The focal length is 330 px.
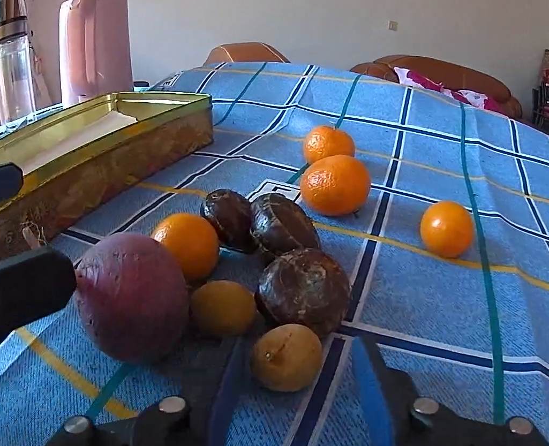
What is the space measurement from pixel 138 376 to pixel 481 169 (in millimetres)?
365

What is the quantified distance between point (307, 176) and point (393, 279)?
90 mm

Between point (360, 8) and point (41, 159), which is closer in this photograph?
point (41, 159)

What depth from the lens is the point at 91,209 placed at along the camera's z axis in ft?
0.755

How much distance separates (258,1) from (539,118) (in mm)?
3206

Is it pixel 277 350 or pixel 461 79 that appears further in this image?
pixel 461 79

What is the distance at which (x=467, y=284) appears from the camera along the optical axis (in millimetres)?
166

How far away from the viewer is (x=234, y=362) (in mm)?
93

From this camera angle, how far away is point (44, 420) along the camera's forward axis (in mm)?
91

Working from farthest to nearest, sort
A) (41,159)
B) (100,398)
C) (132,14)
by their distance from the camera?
(132,14), (41,159), (100,398)

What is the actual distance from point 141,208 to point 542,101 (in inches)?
165.35

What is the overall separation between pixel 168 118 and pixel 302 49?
2537mm

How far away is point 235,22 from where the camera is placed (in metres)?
2.186

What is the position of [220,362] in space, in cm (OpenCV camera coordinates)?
(-1.6, 4.1, 9.0)

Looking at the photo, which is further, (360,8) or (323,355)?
(360,8)

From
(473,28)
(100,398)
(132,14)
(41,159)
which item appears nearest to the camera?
(100,398)

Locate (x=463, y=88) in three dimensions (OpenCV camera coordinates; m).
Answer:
(1.694, -1.292, 2.480)

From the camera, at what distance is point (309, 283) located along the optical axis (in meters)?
0.135

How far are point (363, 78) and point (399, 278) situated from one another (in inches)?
13.93

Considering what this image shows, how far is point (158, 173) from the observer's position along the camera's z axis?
285 mm

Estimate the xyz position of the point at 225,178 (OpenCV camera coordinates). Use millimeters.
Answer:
(-40, -38, 270)

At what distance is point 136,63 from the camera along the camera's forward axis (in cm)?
216.3

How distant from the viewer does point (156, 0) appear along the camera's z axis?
1.931 m
